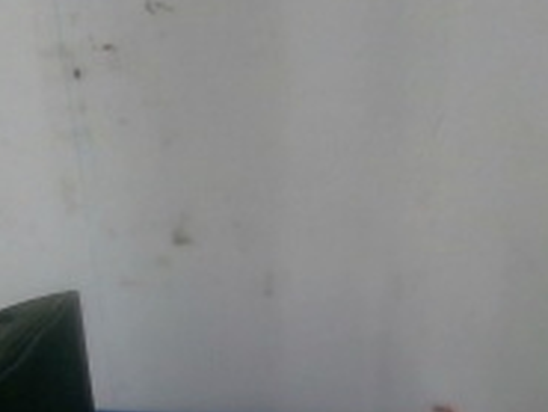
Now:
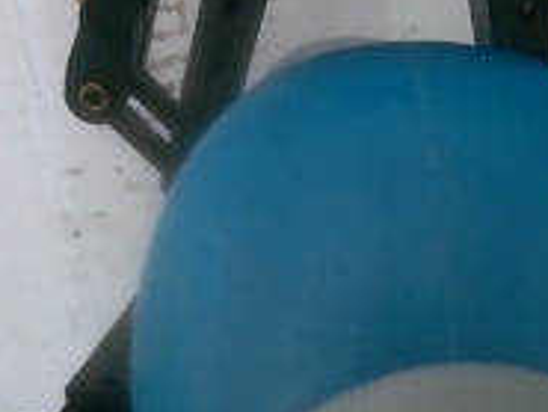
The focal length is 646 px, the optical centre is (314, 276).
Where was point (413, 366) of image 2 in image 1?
moved
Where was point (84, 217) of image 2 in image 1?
[88, 51]
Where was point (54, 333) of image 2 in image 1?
[44, 211]
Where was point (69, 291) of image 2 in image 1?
[65, 154]
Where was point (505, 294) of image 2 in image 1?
out of view
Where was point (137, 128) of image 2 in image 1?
moved
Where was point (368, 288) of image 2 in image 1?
out of view
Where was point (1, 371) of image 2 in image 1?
out of view
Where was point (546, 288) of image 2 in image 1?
out of view
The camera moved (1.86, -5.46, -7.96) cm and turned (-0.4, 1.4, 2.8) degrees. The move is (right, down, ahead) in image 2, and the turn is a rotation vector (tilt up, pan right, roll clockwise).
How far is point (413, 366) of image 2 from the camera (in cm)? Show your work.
Match in image 1: it moved, so can't triangulate
Estimated depth ~ 6.6 cm
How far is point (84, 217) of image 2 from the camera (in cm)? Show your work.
Match in image 1: (88, 51)
Lens distortion: small
Without the rotation = (88, 51) rotated by (0.4, -1.4, -2.8) degrees = (59, 56)
Shift in y = 56 - 217 = -161 px
Pixels from centre = 56 - 276 = -220 px
Depth = (focal length * move down - pixels from centre * move ahead) / shift = (646 * (-5.46) - (-220) * (-7.96)) / (-161) = (-3527.16 - 1751.2) / (-161) = -5278.36 / (-161) = 32.8 cm
